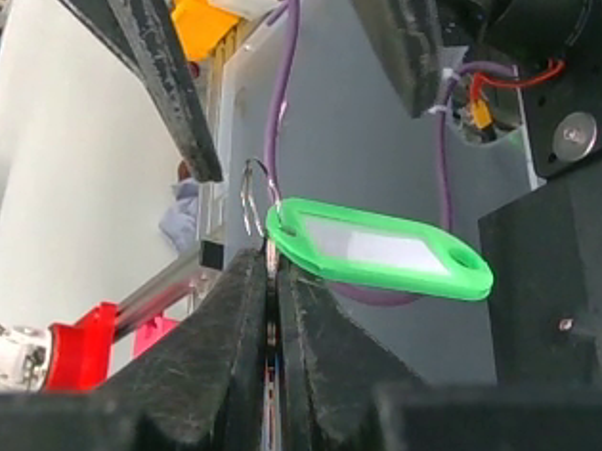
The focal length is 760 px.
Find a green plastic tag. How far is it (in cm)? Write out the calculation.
Location: (339, 243)
Endpoints: (268, 229), (491, 274)
Apparent size = sqrt((491 - 268)**2 + (274 - 229)**2) = 227 px
Real size ~ 4.4 cm
Distance from the camera = focal length * real size / apparent size = 760 * 4.4 / 227 = 14.7 cm
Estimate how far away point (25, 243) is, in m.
2.318
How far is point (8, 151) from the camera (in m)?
2.422
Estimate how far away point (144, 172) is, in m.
2.651
